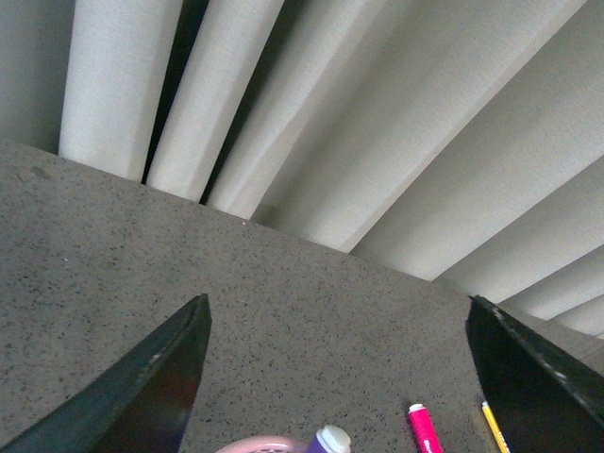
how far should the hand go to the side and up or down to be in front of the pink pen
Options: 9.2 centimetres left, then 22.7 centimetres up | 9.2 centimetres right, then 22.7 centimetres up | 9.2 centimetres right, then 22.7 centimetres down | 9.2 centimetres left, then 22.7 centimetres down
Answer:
9.2 centimetres right, then 22.7 centimetres down
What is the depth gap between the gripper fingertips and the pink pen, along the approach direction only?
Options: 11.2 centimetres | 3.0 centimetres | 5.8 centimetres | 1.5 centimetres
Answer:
11.2 centimetres
